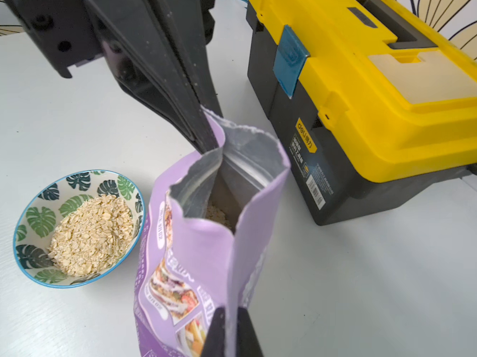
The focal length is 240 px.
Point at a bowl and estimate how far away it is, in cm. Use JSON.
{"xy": [79, 187], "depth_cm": 28.2}
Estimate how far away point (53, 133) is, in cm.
37.1
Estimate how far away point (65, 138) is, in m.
0.37
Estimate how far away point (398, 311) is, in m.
0.28
